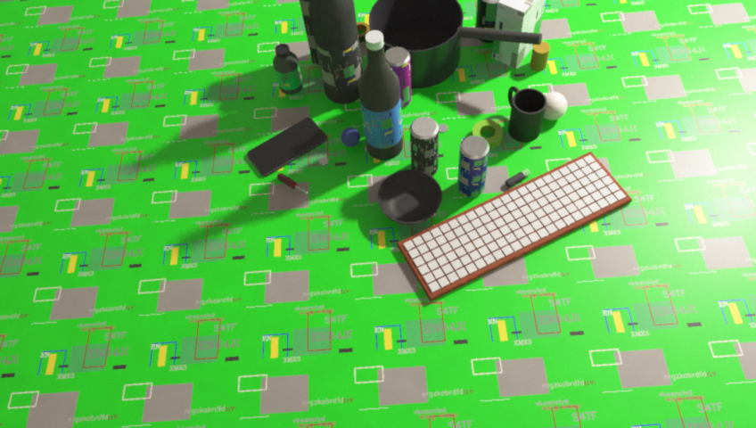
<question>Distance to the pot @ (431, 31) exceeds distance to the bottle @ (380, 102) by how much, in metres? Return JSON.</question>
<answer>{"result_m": 0.33}</answer>
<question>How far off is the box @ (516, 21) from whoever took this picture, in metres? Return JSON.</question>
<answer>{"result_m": 1.36}</answer>
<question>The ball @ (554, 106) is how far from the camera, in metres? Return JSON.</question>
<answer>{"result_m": 1.33}</answer>
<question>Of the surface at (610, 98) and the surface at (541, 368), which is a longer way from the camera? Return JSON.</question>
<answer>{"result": "surface at (610, 98)"}</answer>
